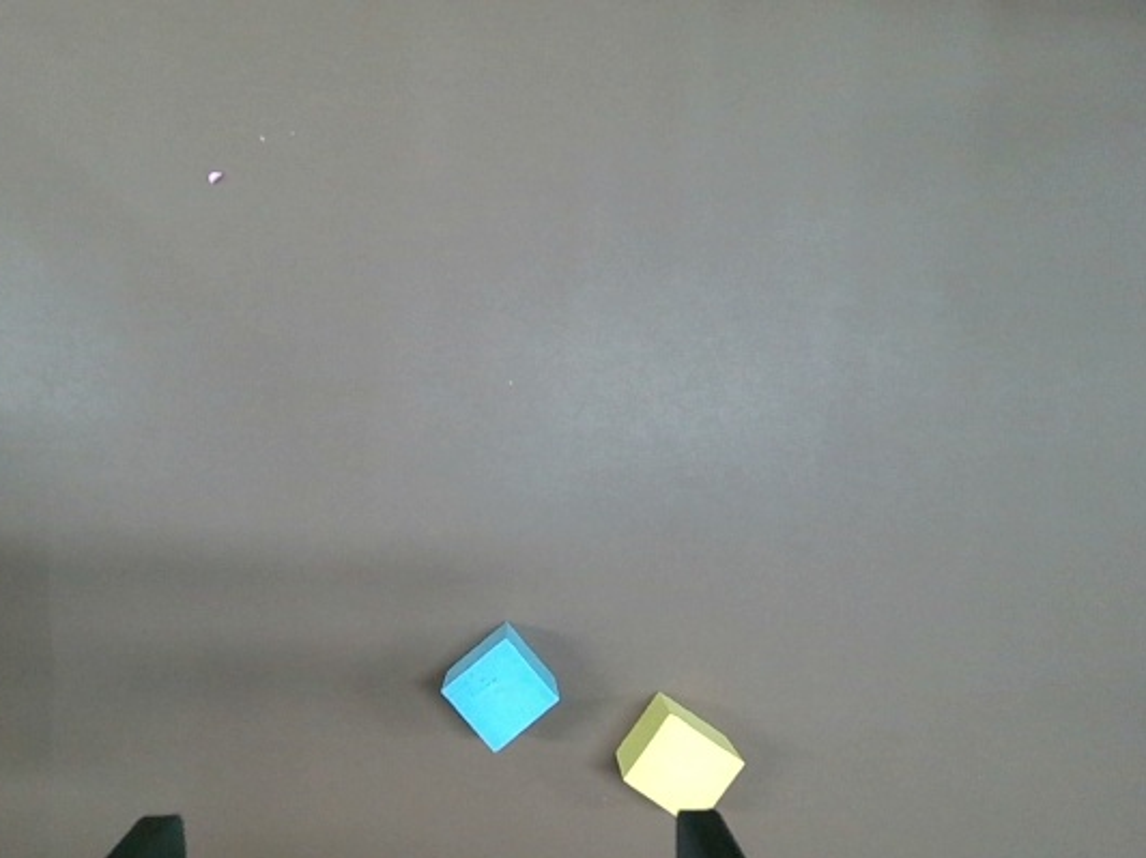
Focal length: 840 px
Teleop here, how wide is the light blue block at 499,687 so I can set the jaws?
Approx. 6.5 centimetres
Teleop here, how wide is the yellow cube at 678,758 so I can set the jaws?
Approx. 7.5 centimetres
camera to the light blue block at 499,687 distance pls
Approx. 58.6 centimetres
